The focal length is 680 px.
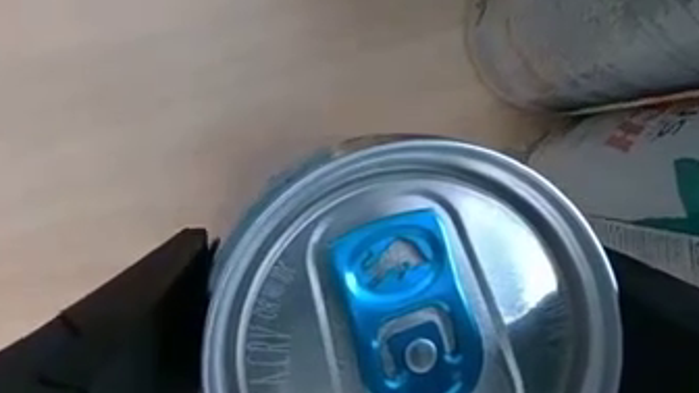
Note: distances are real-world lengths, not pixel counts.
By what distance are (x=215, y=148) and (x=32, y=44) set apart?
0.069 metres

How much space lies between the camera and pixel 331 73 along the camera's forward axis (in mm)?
227

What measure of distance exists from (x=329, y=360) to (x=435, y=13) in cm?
17.1

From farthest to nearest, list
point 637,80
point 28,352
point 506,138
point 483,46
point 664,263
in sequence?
point 506,138 → point 483,46 → point 637,80 → point 664,263 → point 28,352

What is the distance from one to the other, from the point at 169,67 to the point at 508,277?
0.166m

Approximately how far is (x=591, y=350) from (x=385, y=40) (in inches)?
6.37

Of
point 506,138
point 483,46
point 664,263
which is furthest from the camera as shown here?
point 506,138

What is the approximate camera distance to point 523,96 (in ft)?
0.684

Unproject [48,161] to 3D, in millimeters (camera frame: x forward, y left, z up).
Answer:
(218, 98, 12)

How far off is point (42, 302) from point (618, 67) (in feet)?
0.610

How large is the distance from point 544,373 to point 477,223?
20 mm

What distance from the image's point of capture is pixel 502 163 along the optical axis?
0.083m

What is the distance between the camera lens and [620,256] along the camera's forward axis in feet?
0.313

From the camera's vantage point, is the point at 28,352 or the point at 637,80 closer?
the point at 28,352

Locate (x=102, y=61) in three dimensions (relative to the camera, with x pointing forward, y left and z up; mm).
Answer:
(218, 81, 45)

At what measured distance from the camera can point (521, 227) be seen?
0.278 ft

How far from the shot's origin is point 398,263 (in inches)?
3.28

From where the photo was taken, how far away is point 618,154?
5.83 inches

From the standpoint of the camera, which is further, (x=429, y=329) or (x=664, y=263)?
(x=664, y=263)

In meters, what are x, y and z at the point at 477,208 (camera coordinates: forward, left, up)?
(0.084, -0.016, -0.001)

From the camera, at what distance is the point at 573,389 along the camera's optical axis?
0.280 feet

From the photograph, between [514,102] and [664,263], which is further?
[514,102]

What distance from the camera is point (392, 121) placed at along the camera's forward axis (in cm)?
23.0
